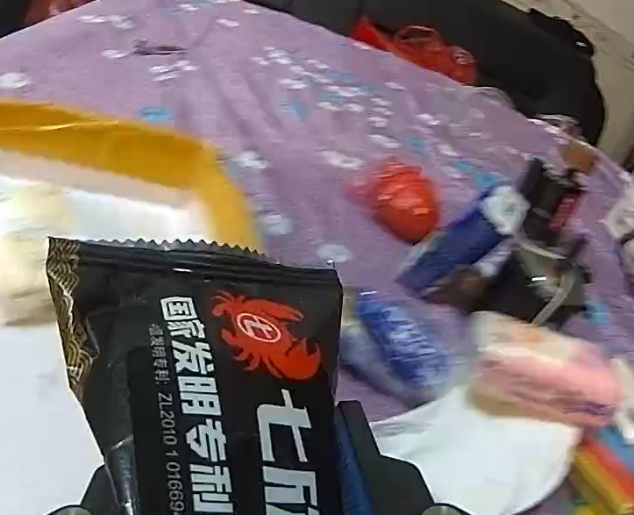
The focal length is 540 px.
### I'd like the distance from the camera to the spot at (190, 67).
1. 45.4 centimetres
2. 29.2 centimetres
1.

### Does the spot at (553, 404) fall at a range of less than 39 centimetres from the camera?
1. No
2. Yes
2.

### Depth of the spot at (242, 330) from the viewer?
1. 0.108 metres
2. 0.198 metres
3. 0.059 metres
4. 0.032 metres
1.

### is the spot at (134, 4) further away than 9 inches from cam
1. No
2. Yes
2.

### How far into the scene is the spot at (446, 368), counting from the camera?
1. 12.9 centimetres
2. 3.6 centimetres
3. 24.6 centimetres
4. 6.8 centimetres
3.

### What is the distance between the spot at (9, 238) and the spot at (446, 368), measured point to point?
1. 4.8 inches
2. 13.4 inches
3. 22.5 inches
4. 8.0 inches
4.

